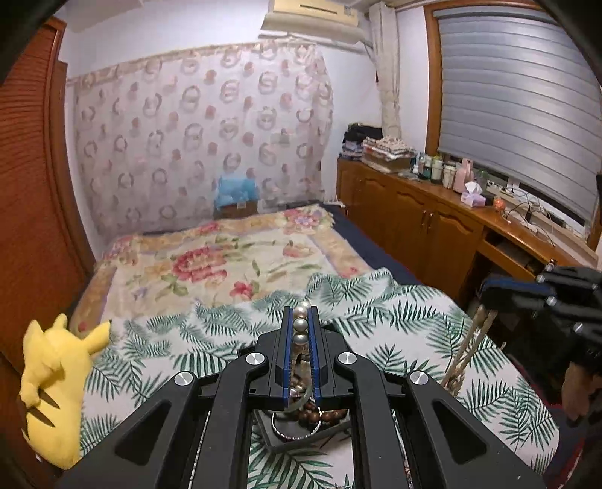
Prompt: Find the distance between pixel (392, 261) and the camera.
(1) 102 cm (2) 155 cm
Response: 1

Prompt: Pixel (136, 163): more than 70 cm from the lens or not?
(1) Yes (2) No
Response: 1

Prompt: Quick one: depth of pixel (420, 273)?
(1) 90 cm (2) 57 cm (3) 143 cm
Response: 3

Prompt: Which has more distance from the camera: pixel (450, 248) or pixel (131, 146)?
(1) pixel (131, 146) (2) pixel (450, 248)
Response: 1

Prompt: Estimate the distance that separates pixel (266, 67) and pixel (136, 163).
(1) 28 cm (2) 133 cm (3) 61 cm
Response: 2

Prompt: Find the depth of pixel (365, 160).
(1) 327 cm (2) 178 cm
Response: 2

Prompt: how far pixel (131, 146) from pixel (420, 273)
(1) 44 cm (2) 77 cm (3) 136 cm (4) 240 cm
Response: 4

Prompt: In this image, is pixel (266, 67) over 260 cm away from the camera?
(1) Yes (2) No
Response: 2

